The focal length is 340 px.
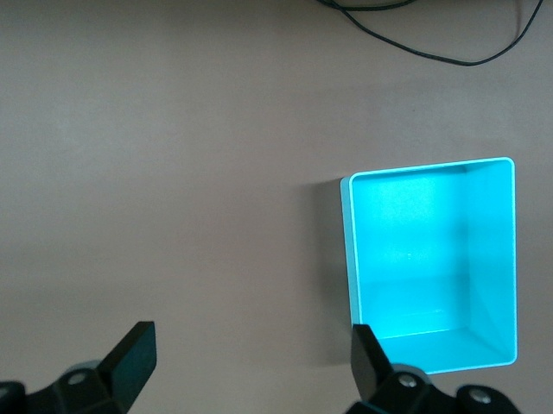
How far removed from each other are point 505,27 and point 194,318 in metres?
0.723

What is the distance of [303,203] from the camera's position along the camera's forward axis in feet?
1.870

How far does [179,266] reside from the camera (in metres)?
0.573

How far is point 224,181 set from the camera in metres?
0.559

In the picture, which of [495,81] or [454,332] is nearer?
[495,81]

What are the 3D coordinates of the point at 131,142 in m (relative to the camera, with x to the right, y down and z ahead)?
(-0.240, -0.108, 0.545)

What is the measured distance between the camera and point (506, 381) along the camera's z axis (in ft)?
2.058

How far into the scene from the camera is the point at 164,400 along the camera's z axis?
0.601m

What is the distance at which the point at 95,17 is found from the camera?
520mm

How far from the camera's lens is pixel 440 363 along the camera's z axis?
52.4 centimetres

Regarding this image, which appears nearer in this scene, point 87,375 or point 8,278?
point 87,375

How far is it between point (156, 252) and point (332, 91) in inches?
15.72

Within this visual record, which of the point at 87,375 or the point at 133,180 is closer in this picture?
the point at 87,375

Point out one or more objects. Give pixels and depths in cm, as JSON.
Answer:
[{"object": "empty bin", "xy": [351, 258], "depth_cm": 52.3}]

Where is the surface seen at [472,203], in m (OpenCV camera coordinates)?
(0.334, -0.008, 0.572)

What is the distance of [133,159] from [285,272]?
31.8 cm

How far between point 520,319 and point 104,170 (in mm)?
786

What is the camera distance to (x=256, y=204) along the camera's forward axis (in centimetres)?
56.7
